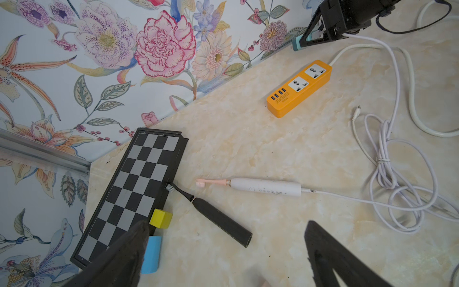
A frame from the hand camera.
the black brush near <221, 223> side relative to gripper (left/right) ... Left
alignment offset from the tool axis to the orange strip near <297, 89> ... Right 16.4 cm, up 1.8 cm
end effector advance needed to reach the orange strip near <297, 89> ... 31.9 cm
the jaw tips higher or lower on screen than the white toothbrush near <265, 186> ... Lower
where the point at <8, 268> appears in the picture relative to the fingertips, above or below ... Below
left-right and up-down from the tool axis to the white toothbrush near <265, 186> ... Right 7.4 cm, down 12.6 cm
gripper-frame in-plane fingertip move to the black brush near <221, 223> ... Left 1.1 cm, down 17.8 cm
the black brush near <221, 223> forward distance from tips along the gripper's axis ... 13.9 cm
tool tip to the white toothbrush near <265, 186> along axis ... 17.5 cm
